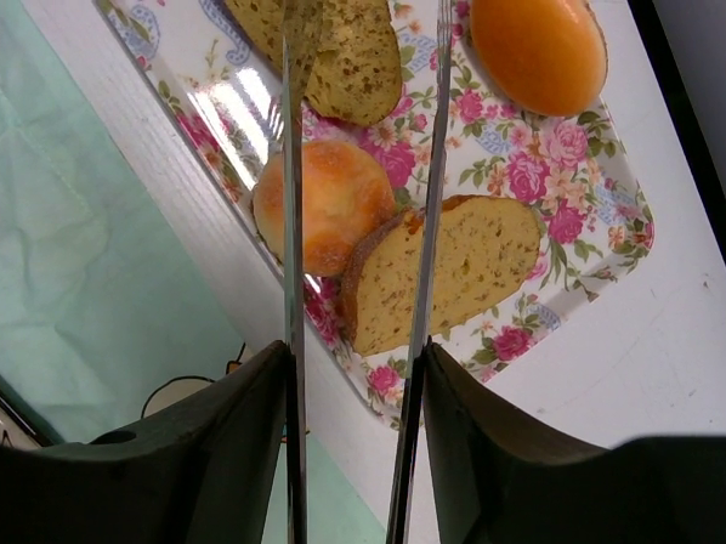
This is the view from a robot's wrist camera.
### how far is the round orange fruit @ (539, 47) away from the gripper tips
About 18.6 centimetres from the round orange fruit @ (539, 47).

### How far is the speckled olive-brown loaf @ (338, 47) laterally from where the fingertips are?
Best guess: 1.2 centimetres left.

### How far should the end effector advance along its axis to be level with the floral tray @ (569, 183)?
16.0 centimetres forward.

### Give me the fingertip distance to the peach-coloured fruit @ (334, 200).
Distance is 9.1 centimetres.

### L/R offset to the tan wedge slice @ (460, 261) from the tips?
Close to 4.7 centimetres right.

### Tell me the along-axis distance from the gripper's tips to the speckled olive-brown loaf @ (338, 47).
14.3 centimetres in the pointing direction.

### Distance the end effector must still advance to draw even with the tan wedge slice @ (460, 261)?
7.9 centimetres in the pointing direction.

